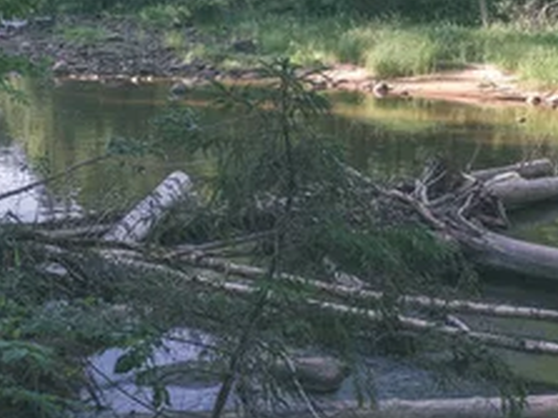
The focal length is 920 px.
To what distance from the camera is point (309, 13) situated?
133 ft

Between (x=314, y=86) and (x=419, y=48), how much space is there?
84.5 feet

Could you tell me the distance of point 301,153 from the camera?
334 cm

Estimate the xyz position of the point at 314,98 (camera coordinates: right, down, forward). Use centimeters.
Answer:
(13, -38, 318)

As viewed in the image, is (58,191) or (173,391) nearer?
(173,391)

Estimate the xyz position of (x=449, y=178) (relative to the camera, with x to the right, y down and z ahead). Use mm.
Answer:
(2037, -362, 10851)

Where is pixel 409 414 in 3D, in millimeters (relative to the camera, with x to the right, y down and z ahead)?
(835, 1296, 5894)

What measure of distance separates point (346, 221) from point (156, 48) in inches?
1328

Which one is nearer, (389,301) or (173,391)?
(389,301)

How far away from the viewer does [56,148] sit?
55.6 ft

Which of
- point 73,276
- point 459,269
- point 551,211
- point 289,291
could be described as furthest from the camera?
point 551,211

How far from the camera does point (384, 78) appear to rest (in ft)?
92.4

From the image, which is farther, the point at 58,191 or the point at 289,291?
the point at 58,191

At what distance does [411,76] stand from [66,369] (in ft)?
80.7

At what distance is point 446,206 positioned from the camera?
10.1 meters

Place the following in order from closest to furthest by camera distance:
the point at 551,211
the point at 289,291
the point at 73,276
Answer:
the point at 289,291
the point at 73,276
the point at 551,211

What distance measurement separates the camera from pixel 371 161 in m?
15.6

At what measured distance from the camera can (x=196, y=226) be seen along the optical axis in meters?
4.26

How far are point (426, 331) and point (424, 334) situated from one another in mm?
90

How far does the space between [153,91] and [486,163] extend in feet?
43.2

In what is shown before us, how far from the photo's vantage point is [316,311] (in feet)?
11.7

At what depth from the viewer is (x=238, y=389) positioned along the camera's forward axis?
349 centimetres

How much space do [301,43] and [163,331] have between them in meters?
29.9
